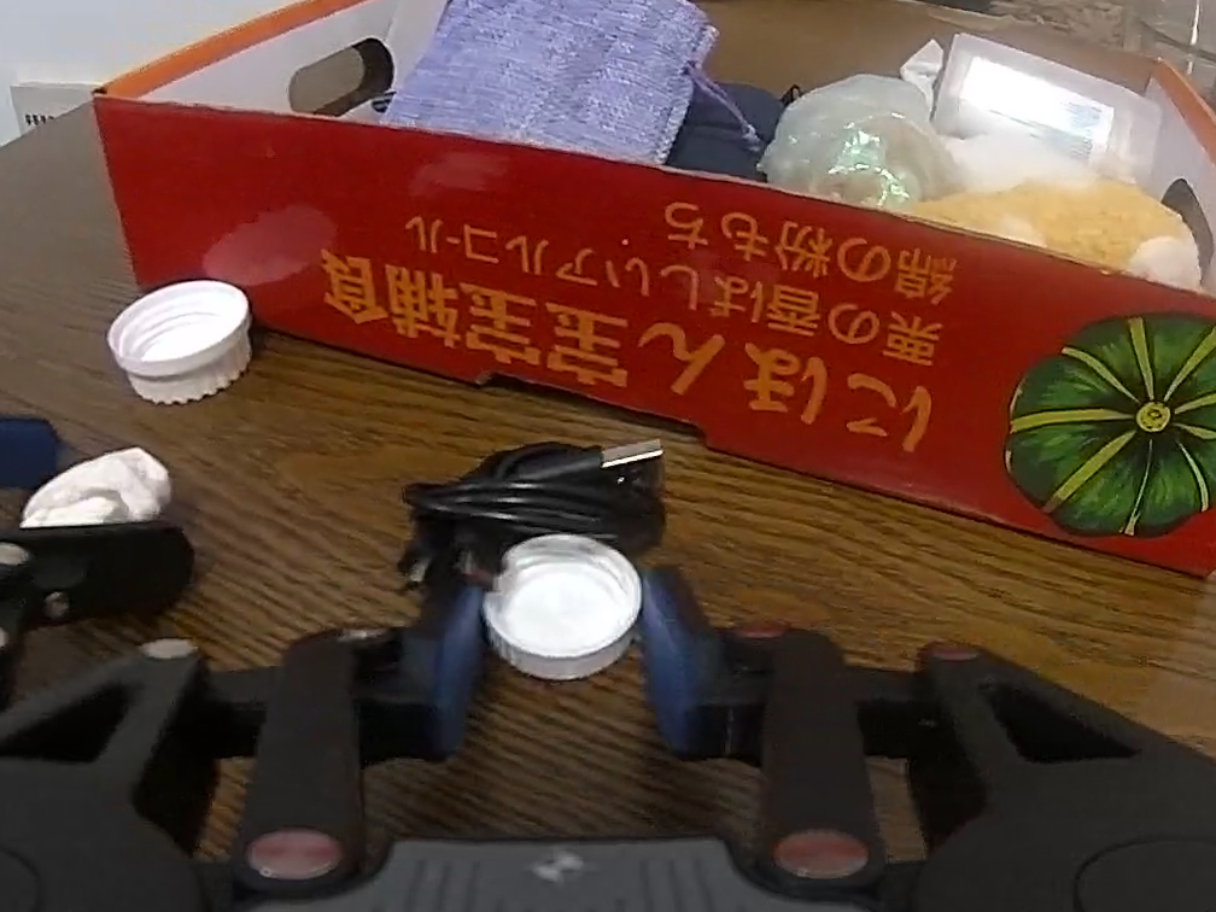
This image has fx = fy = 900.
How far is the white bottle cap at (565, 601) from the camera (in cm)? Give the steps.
True size ~ 2.7 cm
Opposite edges: (529, 675), (596, 541)
Size in pixels = sqrt((596 - 529)**2 + (675 - 541)**2) = 150 px
Depth = focal length * true size / size in pixels = 900 * 2.7 / 150 = 16.2 cm
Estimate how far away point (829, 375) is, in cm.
18.6
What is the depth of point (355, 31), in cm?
33.9
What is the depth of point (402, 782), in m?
0.15
